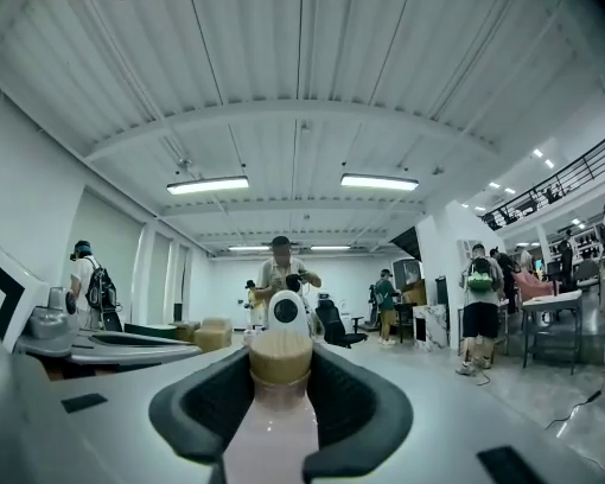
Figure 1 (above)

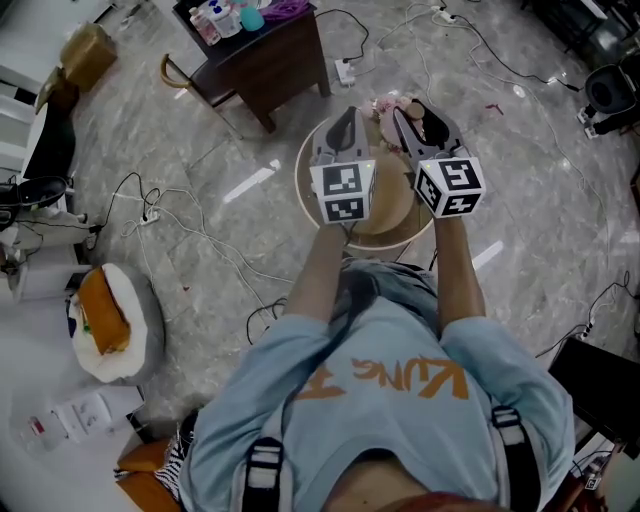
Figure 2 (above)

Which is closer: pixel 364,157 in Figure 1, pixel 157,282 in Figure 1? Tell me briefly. Pixel 364,157 in Figure 1 is nearer.
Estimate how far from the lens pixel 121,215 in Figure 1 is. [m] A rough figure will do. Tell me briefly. 2.3 m from the camera.
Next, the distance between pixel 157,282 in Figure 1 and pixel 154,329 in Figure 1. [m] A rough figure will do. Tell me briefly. About 1.5 m apart.
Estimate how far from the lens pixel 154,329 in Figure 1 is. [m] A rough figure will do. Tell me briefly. Somewhere near 2.0 m.
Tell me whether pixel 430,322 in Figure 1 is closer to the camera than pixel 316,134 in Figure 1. No
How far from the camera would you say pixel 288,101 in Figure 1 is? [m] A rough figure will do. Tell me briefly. 1.5 m or so.
